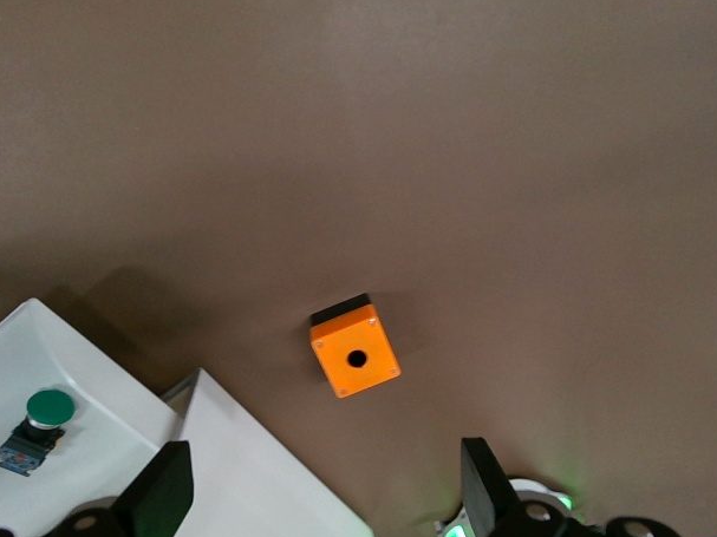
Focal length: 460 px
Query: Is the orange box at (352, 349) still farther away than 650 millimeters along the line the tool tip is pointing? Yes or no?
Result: No
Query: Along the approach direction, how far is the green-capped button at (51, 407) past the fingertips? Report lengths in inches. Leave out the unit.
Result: 11.1
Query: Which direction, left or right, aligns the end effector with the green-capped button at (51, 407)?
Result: left
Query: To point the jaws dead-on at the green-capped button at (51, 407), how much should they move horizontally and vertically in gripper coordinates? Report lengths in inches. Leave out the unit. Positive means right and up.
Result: (-11.5, -4.0)
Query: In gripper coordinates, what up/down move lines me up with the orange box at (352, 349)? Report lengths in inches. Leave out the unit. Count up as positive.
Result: -1.9
